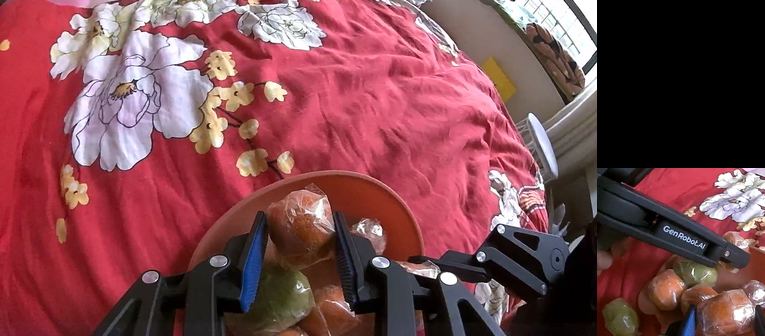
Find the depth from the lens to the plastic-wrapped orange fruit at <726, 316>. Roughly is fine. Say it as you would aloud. Nine centimetres.
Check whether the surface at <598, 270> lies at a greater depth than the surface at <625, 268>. No.
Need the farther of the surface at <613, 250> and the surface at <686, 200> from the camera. The surface at <686, 200>.
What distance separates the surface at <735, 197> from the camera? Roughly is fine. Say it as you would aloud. Thirty-two centimetres.
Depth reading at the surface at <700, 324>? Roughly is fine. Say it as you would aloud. Ten centimetres.
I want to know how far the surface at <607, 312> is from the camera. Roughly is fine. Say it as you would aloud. Sixteen centimetres.
